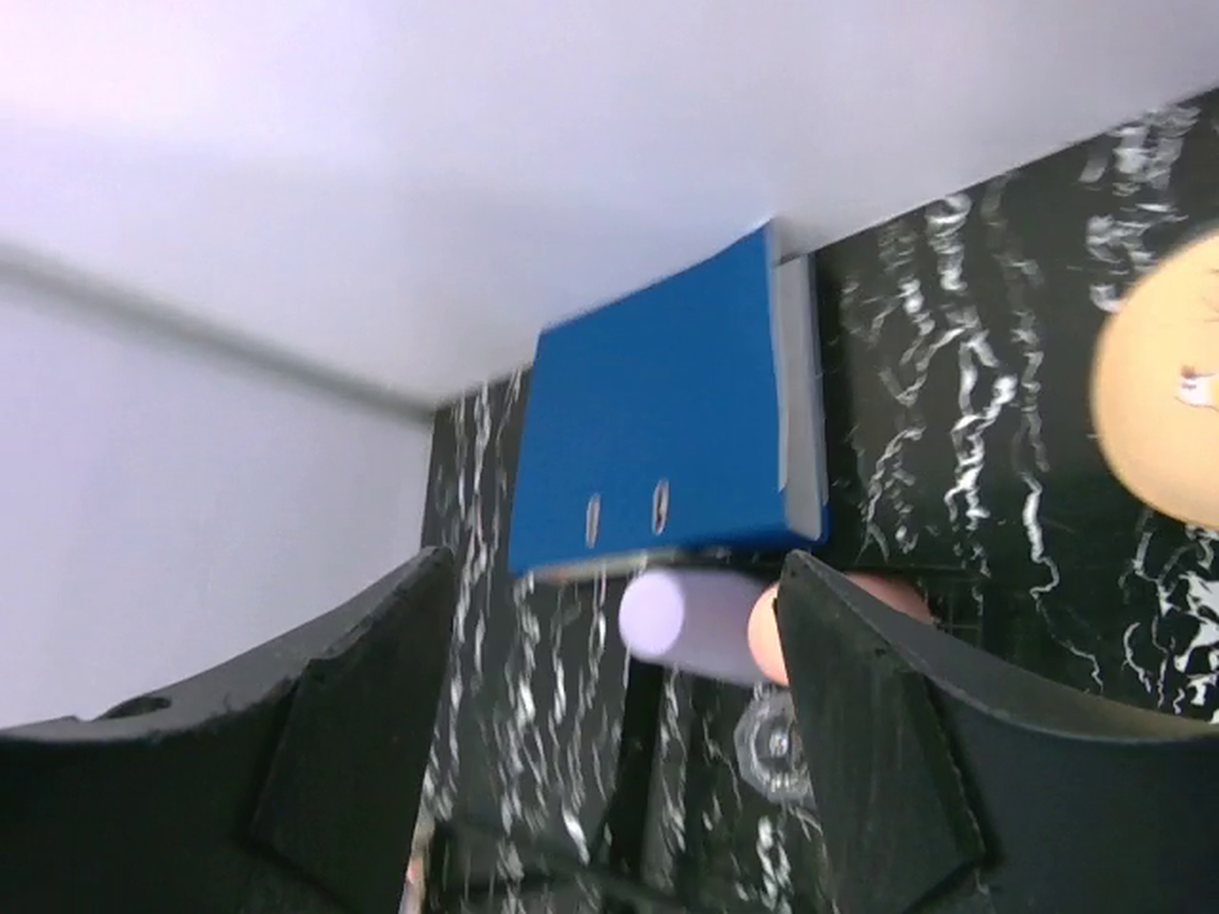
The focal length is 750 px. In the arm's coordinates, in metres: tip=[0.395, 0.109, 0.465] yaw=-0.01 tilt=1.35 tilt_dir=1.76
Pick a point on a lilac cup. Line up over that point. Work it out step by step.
Lilac cup: at (696, 621)
Going straight down, the gripper lands at: (1102, 705)
Error right in the picture ≈ -0.202 m
Error up in the picture ≈ 0.060 m
Picture right, in the arm's axes = (cos(yaw), sin(yaw)) = (cos(-0.01), sin(-0.01)) = (1.000, -0.010)
Picture up, in the arm's axes = (-sin(yaw), cos(yaw)) = (0.010, 1.000)
Move = error right × picture right + error up × picture up = -0.202 × (1.000, -0.010) + 0.060 × (0.010, 1.000) = (-0.201, 0.062) m
Goal = tip + move = (0.395, 0.109) + (-0.201, 0.062) = (0.194, 0.171) m
Distance to move = √((-0.201)² + 0.062²) = 0.210 m
Lined up before the move (within 0.02 m)? 0.210 ≥ 0.02, so no
